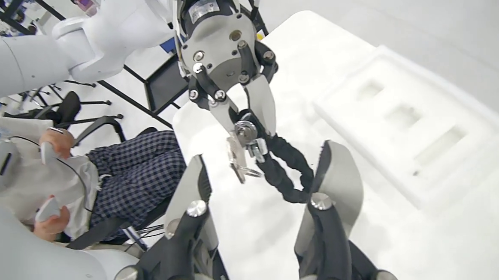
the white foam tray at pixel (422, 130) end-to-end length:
11.8 inches
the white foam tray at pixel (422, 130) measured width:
8.4 inches
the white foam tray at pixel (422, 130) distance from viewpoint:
14.3 inches
